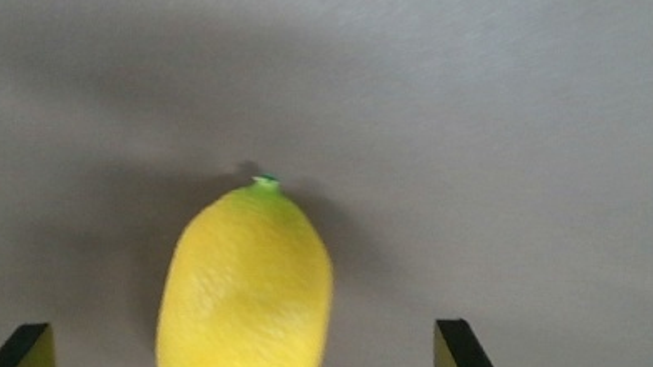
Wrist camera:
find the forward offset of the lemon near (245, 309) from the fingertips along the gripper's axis ~1.8 in
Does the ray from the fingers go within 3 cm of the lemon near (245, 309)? yes
